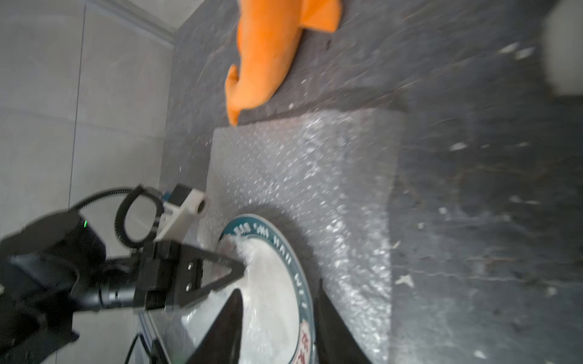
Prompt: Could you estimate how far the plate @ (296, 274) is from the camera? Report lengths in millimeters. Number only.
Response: 193

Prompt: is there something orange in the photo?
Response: yes, there is

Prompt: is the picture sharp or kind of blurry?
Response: kind of blurry

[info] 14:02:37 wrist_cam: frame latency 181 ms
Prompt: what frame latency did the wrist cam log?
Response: 181 ms

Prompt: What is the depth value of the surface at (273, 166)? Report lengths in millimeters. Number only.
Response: 243

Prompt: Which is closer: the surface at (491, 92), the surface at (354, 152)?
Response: surface at (491, 92)

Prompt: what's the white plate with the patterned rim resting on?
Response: a sheet of bubble wrap

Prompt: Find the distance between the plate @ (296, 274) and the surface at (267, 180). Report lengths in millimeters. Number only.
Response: 105

